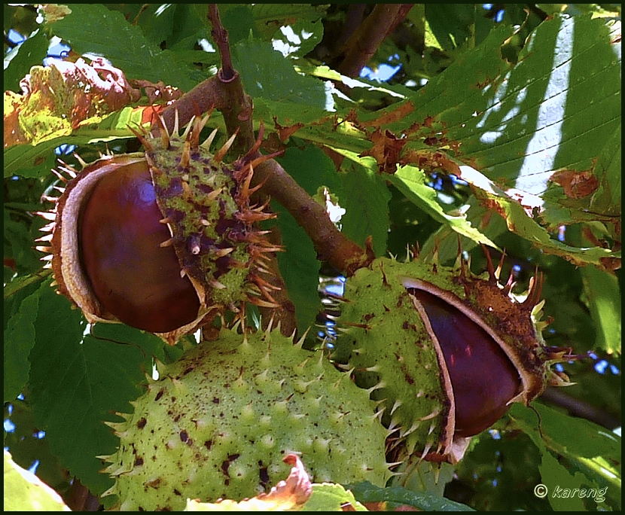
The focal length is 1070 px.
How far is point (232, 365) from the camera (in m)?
0.218
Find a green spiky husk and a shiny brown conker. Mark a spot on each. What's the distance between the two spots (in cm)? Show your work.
Green spiky husk: at (243, 426), depth ~ 20.6 cm
Shiny brown conker: at (132, 254), depth ~ 21.0 cm
Gap across the image ~ 4.0 cm
Depth gap = 21.0 - 20.6 = 0.4 cm
Distance = sqrt(gap across the image**2 + depth gap**2) = sqrt(4.0**2 + 0.4**2) = 4.0 cm
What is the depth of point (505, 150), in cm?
25.2
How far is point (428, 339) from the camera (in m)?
0.231
